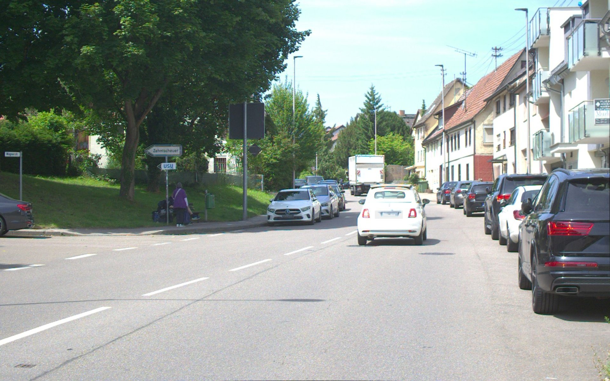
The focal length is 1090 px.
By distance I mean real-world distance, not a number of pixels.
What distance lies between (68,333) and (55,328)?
0.47 m

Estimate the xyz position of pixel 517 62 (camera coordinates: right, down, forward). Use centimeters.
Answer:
(1553, -895, 7870)

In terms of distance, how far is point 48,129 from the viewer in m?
53.2

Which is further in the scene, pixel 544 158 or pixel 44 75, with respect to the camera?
pixel 544 158

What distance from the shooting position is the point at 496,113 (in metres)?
74.6

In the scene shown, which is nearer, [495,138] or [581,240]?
[581,240]

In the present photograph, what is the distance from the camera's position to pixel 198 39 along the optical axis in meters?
37.4

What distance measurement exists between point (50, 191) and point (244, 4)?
11.5 m

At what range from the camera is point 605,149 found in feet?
143

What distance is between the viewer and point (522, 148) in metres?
66.3

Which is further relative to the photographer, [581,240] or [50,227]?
[50,227]

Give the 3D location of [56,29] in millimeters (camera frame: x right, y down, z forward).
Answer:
(-8488, -5387, 37410)

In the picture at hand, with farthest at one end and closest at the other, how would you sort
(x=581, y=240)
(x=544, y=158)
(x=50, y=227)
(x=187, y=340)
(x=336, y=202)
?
(x=544, y=158) → (x=336, y=202) → (x=50, y=227) → (x=581, y=240) → (x=187, y=340)

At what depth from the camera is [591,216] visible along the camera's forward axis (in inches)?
469

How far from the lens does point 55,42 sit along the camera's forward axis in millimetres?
38178

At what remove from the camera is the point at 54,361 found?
30.3 feet

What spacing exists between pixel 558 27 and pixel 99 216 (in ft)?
76.7

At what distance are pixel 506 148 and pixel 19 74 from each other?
42.0 metres

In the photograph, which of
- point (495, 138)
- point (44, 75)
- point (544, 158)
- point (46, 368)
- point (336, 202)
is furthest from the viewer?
point (495, 138)

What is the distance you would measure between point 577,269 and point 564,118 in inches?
1529

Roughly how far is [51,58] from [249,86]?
793 cm

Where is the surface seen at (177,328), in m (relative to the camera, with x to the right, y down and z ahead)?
(-1.32, 1.48, 11.44)

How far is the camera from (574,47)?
49.4 meters
